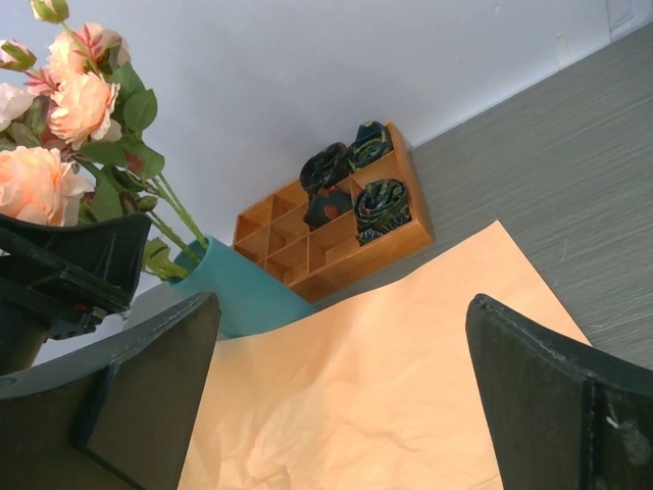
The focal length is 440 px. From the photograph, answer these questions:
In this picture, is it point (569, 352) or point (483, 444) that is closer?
point (569, 352)

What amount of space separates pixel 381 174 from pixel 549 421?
616 millimetres

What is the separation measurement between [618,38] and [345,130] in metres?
0.424

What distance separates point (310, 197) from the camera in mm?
720

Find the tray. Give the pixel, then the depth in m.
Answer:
(359, 260), 0.598 m

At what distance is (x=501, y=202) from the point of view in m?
0.551

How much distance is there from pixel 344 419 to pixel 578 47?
61.8 centimetres

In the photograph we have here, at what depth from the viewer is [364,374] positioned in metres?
0.516

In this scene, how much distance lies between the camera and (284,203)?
2.685 ft

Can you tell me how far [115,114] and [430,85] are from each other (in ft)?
1.543

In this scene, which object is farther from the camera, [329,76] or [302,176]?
[302,176]

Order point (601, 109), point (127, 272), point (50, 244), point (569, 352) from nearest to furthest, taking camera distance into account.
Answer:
1. point (569, 352)
2. point (50, 244)
3. point (127, 272)
4. point (601, 109)

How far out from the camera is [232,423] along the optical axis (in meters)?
0.494

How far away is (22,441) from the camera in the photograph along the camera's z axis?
0.206 feet

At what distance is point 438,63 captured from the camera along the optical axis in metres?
0.666

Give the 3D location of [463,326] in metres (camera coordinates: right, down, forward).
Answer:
(0.152, 0.089, 0.478)

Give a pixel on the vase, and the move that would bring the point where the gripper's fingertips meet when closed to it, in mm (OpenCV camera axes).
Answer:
[237, 291], offset (-99, 30, 326)

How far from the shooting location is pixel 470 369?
442mm

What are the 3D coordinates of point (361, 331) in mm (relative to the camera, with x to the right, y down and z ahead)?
(45, 108, 552)
